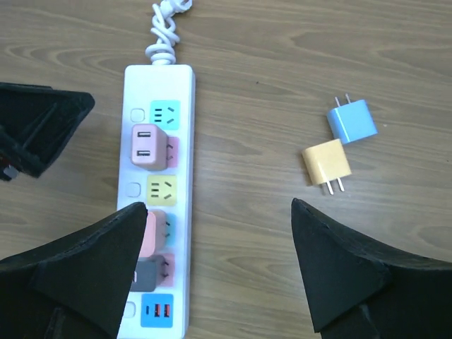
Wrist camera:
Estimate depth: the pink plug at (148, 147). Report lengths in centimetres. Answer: About 26.6 centimetres
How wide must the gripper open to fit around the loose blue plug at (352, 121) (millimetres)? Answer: About 44 millimetres
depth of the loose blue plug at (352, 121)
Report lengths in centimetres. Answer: About 30.8 centimetres
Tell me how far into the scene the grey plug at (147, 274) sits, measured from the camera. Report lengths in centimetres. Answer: About 26.0 centimetres
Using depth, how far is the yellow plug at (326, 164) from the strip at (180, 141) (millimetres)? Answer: About 162 millimetres
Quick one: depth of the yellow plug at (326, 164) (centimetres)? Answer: About 30.4 centimetres
